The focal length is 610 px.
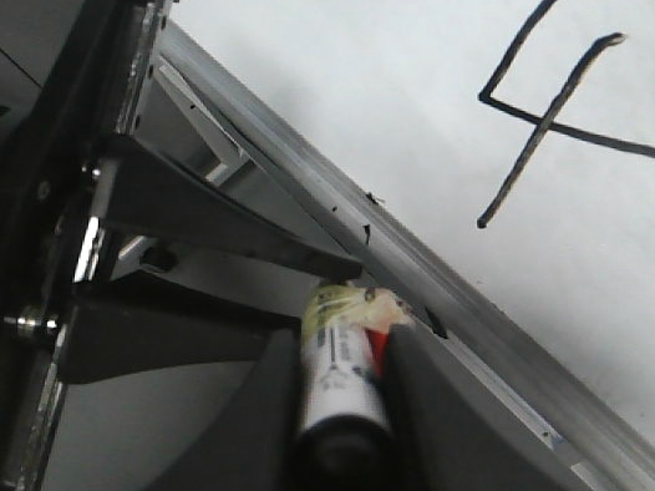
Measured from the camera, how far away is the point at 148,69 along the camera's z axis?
0.573 feet

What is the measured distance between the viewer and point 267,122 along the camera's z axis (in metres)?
0.290

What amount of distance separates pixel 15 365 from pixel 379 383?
10.9cm

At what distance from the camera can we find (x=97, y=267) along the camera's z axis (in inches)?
6.53

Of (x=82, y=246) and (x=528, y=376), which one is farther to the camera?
(x=528, y=376)

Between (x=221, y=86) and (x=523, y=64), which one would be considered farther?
(x=221, y=86)

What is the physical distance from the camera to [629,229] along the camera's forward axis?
18.6cm

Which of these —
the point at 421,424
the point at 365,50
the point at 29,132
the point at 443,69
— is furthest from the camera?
the point at 365,50

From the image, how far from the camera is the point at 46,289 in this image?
0.162 m

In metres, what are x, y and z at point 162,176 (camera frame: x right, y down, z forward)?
(-0.043, -0.018, 0.159)

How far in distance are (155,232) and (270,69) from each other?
14.3cm

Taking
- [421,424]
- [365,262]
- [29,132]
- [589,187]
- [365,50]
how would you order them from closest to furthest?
[421,424]
[29,132]
[589,187]
[365,50]
[365,262]

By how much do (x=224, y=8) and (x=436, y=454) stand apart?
26.4cm

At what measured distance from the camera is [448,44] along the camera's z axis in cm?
21.2

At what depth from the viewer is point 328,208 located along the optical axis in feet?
0.883

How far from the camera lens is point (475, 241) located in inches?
8.90

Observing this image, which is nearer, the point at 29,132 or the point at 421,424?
the point at 421,424

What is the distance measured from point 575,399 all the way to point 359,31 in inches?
6.19

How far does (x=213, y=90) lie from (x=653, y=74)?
208 mm

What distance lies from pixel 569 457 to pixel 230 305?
12.9 centimetres

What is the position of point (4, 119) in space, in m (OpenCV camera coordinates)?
(-0.078, -0.031, 0.150)

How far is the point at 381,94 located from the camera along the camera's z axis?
238 mm

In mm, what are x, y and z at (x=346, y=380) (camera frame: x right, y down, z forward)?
(3, 21, 97)
